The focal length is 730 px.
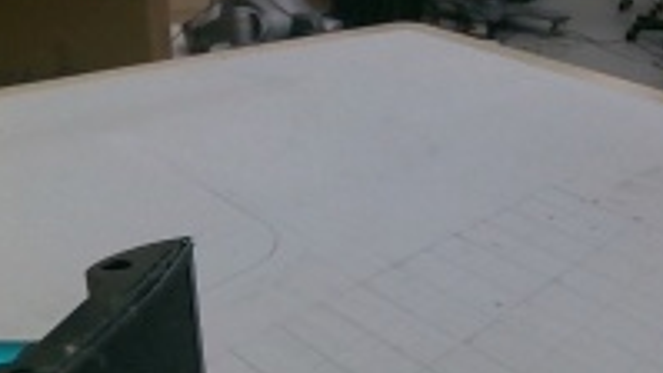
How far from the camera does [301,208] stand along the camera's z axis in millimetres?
319

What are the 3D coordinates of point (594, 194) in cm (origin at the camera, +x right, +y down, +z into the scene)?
(13.1, 0.4, 34.9)

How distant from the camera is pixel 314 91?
0.47 meters

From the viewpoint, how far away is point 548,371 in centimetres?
22.2

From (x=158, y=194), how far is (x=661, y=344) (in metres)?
0.21

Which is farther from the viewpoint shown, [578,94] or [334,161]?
[578,94]

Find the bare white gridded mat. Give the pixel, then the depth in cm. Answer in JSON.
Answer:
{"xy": [401, 228], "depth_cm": 30.7}

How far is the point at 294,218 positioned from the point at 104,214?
7.6 centimetres

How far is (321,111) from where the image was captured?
0.43 m

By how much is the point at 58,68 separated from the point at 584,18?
2.75m

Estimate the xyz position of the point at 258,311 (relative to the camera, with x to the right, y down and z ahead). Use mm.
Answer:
(-24, 43, 247)

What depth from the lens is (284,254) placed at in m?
0.28

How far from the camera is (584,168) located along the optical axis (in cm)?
37.7

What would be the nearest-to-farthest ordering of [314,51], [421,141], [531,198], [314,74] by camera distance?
1. [531,198]
2. [421,141]
3. [314,74]
4. [314,51]

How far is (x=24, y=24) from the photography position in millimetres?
2289

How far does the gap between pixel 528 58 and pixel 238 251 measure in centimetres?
38.5

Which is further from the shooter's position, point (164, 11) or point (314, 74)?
point (164, 11)

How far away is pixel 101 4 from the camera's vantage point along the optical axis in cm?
224.6
